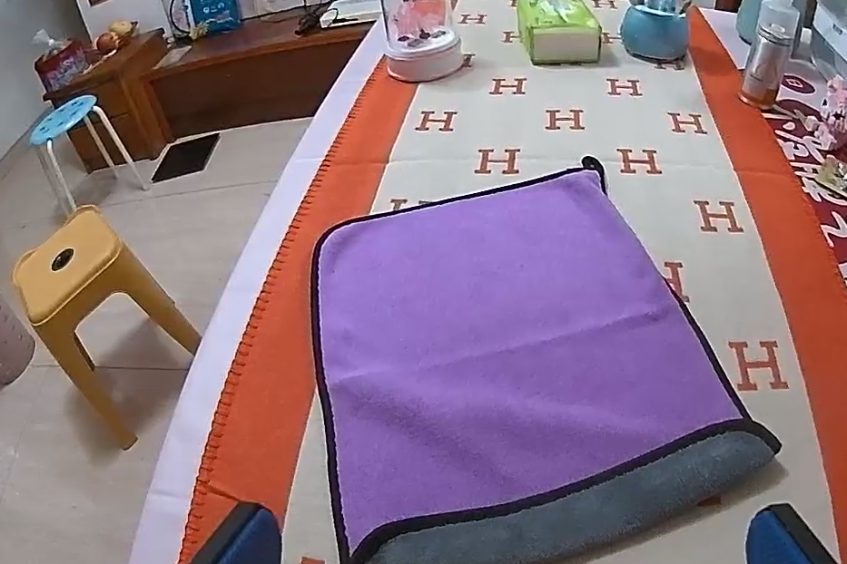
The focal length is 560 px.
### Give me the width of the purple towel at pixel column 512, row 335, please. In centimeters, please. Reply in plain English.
The physical width of the purple towel at pixel column 512, row 335 comes out to 29.4 centimeters.

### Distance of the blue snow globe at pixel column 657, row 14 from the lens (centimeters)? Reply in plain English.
In this image, the depth of the blue snow globe at pixel column 657, row 14 is roughly 65.9 centimeters.

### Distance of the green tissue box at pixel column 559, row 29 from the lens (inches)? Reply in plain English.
The camera sees the green tissue box at pixel column 559, row 29 at a depth of 25.9 inches.

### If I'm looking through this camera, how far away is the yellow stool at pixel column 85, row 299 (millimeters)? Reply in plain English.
The yellow stool at pixel column 85, row 299 sits 958 millimeters from the camera.

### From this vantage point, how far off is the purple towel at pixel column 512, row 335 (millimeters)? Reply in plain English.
The depth of the purple towel at pixel column 512, row 335 is 424 millimeters.

